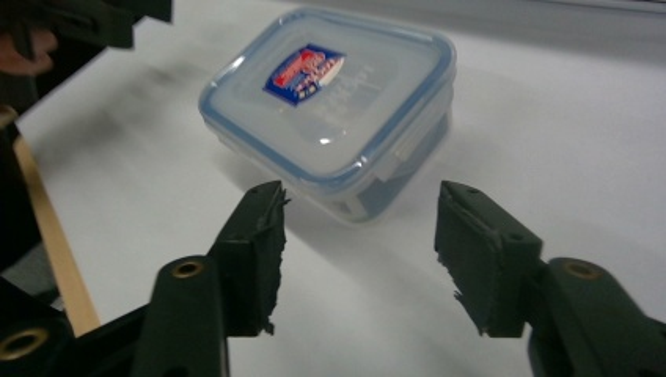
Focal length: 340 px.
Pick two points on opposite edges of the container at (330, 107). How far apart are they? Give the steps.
Actual size ≈ 12.5 cm
Edge pixels: (258, 35), (428, 157)
Size in pixels = √((428 − 258)² + (157 − 35)²) = 209 px
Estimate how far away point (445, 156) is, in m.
0.18
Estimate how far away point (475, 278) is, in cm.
8.0
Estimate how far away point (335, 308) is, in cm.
15.8
